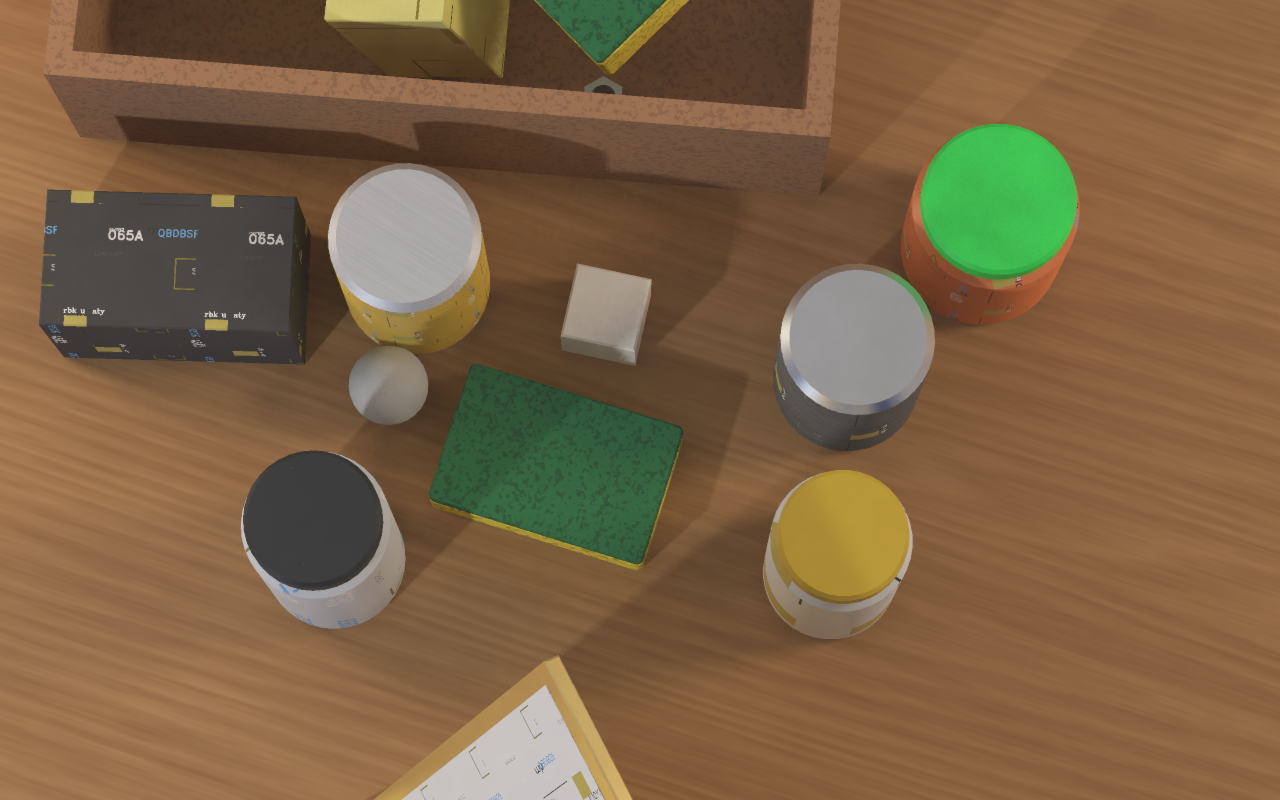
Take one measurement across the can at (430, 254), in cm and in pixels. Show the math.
Actual span ≈ 7.2 cm
Edges: (336, 273), (483, 244)
Span in pixels = √((483 - 336)² + (273 - 244)²) = 150 px
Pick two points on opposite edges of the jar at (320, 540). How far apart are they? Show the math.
Actual span ≈ 6.8 cm
Edges: (258, 572), (388, 507)
Span in pixels = √((388 - 258)² + (572 - 507)²) = 145 px
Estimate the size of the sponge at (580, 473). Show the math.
Actual span ≈ 11.2 cm
Edges: (448, 433), (663, 499)
Span in pixels = √((663 - 448)² + (499 - 433)²) = 225 px
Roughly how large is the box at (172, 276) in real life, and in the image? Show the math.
Actual span ≈ 13.2 cm
Edges: (42, 273), (308, 280)
Span in pixels = √((308 - 42)² + (280 - 273)²) = 266 px
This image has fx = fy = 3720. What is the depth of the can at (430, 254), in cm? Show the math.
Depth = focal length × actual span / span in pixels = 3720 × 7.2 / 150 = 178.6 cm
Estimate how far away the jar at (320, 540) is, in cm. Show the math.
Depth = focal length × actual span / span in pixels = 3720 × 6.8 / 145 = 174.5 cm
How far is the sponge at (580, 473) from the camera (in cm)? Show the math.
Depth = focal length × actual span / span in pixels = 3720 × 11.2 / 225 = 185.2 cm
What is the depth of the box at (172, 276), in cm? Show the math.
Depth = focal length × actual span / span in pixels = 3720 × 13.2 / 266 = 184.6 cm
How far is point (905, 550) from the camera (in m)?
1.74
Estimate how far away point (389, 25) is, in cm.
181.9
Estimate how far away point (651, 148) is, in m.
1.84
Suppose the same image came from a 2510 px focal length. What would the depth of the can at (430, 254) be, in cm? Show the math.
Depth = focal length × actual span / span in pixels = 2510 × 7.2 / 150 = 120.5 cm
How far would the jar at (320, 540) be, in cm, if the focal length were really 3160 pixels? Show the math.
Depth = focal length × actual span / span in pixels = 3160 × 6.8 / 145 = 148.2 cm
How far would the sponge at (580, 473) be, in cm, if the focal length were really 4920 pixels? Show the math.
Depth = focal length × actual span / span in pixels = 4920 × 11.2 / 225 = 244.9 cm
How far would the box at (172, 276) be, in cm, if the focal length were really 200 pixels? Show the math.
Depth = focal length × actual span / span in pixels = 200 × 13.2 / 266 = 9.9 cm
